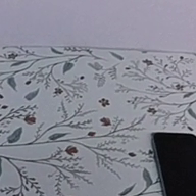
Operator: How much is the distance from the teal-edged phone @ 186,177 to the desk @ 35,94 in inches? Number only.
Robot: 9.7
Operator: Is the teal-edged phone @ 186,177 more in the foreground than the desk @ 35,94?
Robot: yes
Operator: Estimate how far from the lens pixel 193,54 is. Answer in inches. Number only.
Robot: 26.6
Operator: What's the as-the-crow-flies distance from pixel 164,77 to pixel 132,94 in inches? Number only.
Robot: 3.4
Operator: What is the distance between the camera and pixel 164,77 in inches? Number only.
Robot: 23.6
